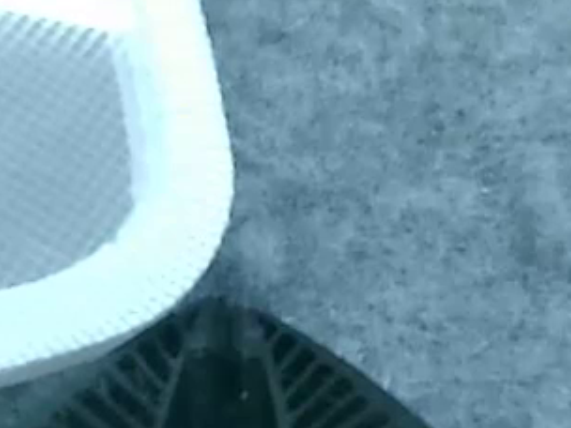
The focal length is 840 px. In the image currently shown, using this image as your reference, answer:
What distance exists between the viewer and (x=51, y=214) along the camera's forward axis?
0.422ft

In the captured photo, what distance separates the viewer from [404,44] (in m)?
0.139

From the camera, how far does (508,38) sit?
0.138m

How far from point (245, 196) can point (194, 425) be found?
3.8 centimetres

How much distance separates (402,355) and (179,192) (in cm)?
4.5

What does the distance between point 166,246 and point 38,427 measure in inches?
1.18

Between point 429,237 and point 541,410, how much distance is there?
0.031 meters

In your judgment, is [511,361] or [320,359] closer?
[320,359]

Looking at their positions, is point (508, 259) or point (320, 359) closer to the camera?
point (320, 359)

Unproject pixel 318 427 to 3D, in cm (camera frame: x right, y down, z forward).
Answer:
(0.4, 2.5, 10.2)

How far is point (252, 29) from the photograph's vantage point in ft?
0.461

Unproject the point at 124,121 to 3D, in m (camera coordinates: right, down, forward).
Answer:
(-0.025, -0.014, 0.130)

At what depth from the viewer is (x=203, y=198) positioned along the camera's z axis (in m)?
0.119

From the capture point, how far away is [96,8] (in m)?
0.132

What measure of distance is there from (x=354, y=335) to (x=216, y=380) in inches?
1.05

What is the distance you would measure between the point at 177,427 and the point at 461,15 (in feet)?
0.260

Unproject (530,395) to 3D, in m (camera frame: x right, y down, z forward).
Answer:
(0.038, 0.028, 0.133)

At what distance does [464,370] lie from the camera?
134 millimetres

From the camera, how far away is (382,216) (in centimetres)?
13.6

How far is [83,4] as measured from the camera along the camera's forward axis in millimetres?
132
